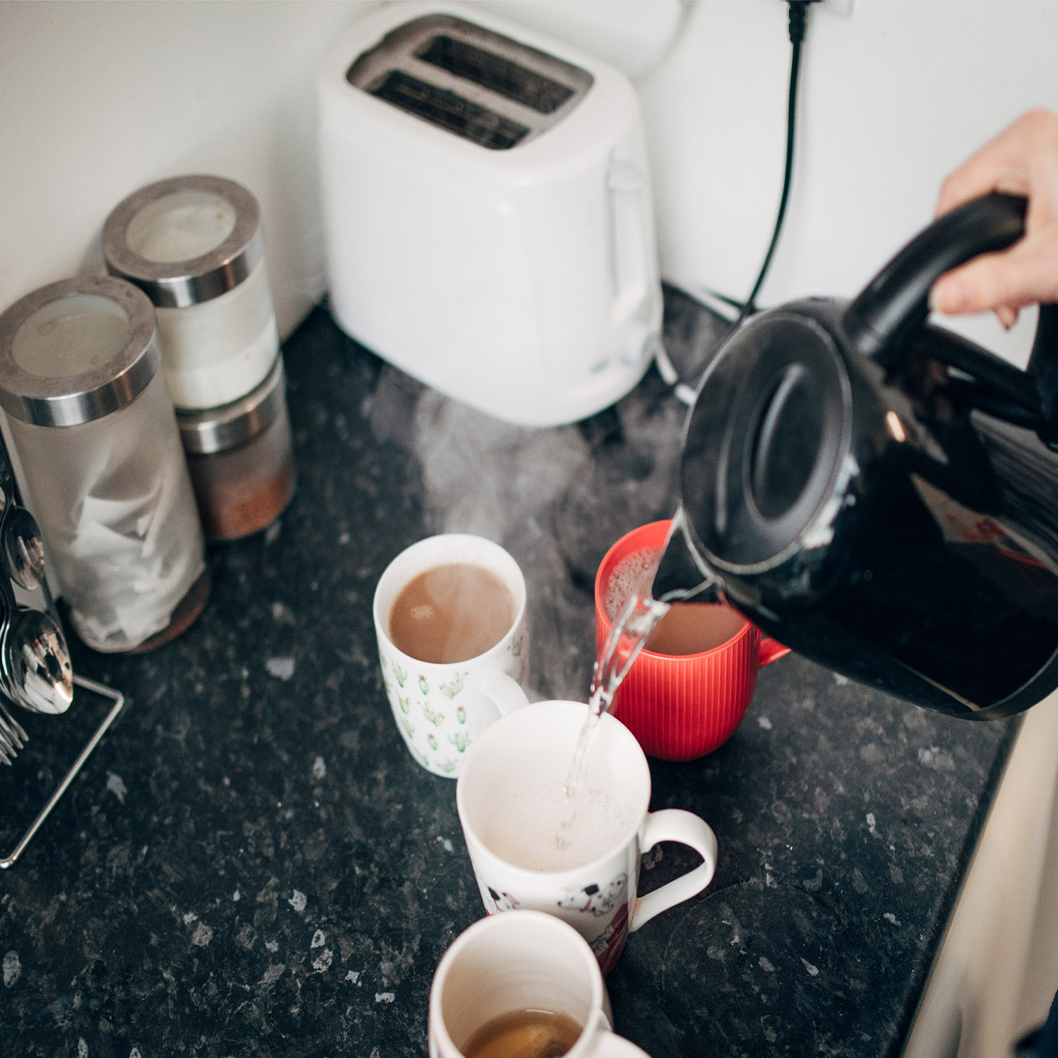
Compare the depth of the black electric kettle and the white mug with dalmatian print seen at <604, 874>; which is closer to the camera?
(1) the white mug with dalmatian print
(2) the black electric kettle
-> 2
Find the depth of the jar with metal lid seen at <99, 458>.
(1) 25.9 in
(2) 12.0 in
(3) 5.5 in
(4) 2.6 in
-> 1
I wonder if the red mug seen at <682, 682> is further away from the camera than point <325, 544>.
(1) No
(2) Yes
-> 1
In the actual world, the black electric kettle seen at <909, 485> is how far from point <766, 769>?
(1) 24.6 in
(2) 11.4 in
-> 2
